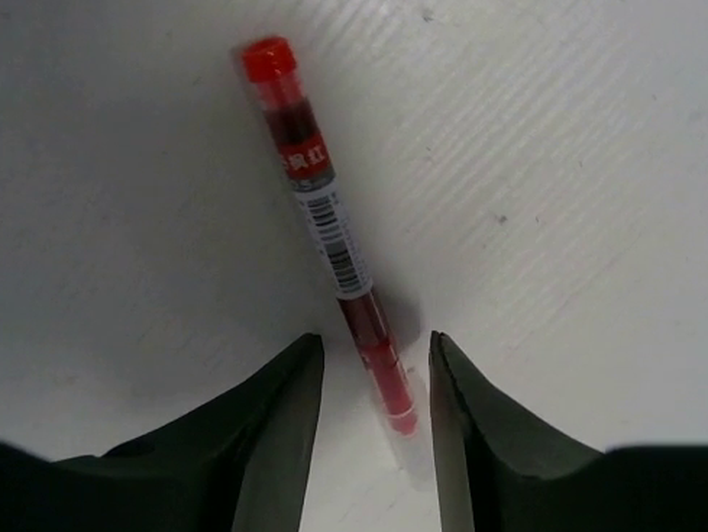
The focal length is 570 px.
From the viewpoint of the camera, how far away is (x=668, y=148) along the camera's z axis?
141 mm

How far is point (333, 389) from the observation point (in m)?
0.159

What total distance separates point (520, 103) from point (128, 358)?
10.8 centimetres

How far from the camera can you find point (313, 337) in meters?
0.141

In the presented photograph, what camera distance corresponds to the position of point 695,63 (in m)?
0.130

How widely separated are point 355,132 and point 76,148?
0.176ft

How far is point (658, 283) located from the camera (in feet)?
0.549

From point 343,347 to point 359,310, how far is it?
18mm

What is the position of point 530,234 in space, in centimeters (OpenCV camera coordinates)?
(4.6, -0.8, 14.6)

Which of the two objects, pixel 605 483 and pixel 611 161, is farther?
pixel 611 161

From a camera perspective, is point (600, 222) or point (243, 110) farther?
point (600, 222)

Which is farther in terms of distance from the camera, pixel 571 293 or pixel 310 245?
pixel 571 293

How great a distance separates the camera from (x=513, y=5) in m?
0.114

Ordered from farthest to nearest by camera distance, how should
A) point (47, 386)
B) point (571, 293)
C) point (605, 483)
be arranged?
point (571, 293), point (47, 386), point (605, 483)

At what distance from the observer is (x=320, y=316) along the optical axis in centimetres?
14.4

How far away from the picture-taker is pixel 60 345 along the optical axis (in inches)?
5.17

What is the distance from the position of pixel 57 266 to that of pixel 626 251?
144 mm

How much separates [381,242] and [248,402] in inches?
2.17

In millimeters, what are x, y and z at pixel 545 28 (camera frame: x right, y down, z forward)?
(40, -50, 118)

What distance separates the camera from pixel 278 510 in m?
0.096

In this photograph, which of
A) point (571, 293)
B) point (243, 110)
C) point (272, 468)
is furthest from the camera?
point (571, 293)

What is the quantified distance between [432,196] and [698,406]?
15.8cm

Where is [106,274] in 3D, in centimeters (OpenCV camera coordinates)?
(-5.3, 0.2, 12.5)
